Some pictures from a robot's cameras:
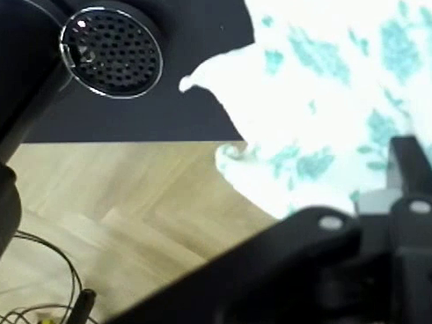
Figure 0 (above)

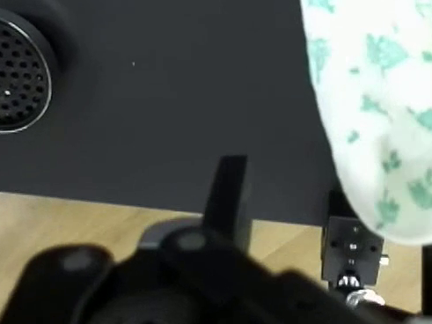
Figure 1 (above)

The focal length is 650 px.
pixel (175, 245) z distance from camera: 11.7 centimeters
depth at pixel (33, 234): 156.7 centimeters
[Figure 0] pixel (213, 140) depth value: 65.4 centimeters
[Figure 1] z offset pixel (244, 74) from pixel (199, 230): 35.0 centimeters
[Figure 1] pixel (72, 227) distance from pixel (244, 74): 113.8 centimeters
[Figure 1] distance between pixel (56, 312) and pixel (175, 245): 2.4 centimeters
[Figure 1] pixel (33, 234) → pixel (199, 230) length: 151.0 centimeters
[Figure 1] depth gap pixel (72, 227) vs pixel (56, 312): 143.6 centimeters
